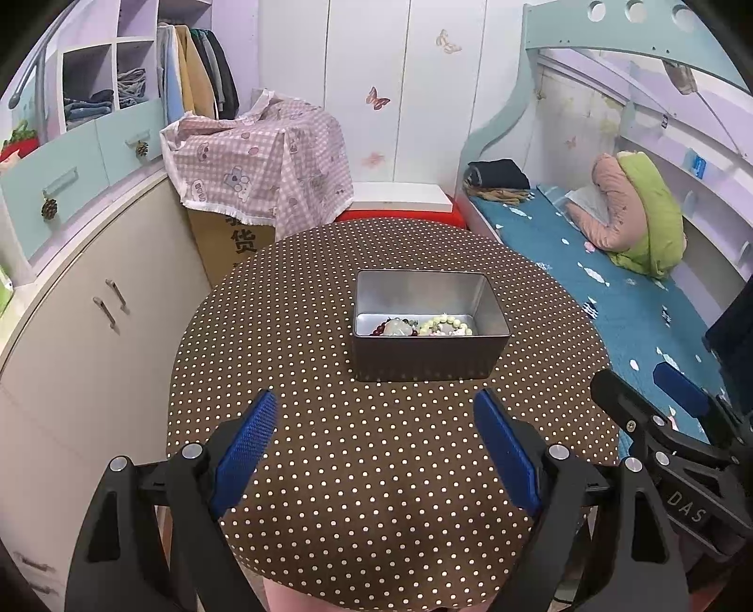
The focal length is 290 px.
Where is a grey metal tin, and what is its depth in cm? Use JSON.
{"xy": [428, 358], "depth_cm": 26.3}
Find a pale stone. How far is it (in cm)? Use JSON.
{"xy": [394, 327], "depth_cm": 31.8}
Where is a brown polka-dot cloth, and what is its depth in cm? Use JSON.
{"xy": [330, 471], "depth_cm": 22.1}
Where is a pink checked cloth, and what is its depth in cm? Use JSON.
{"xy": [259, 165], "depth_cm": 75.8}
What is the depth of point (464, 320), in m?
0.35
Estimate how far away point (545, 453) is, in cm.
6.8
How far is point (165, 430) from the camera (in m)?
0.74
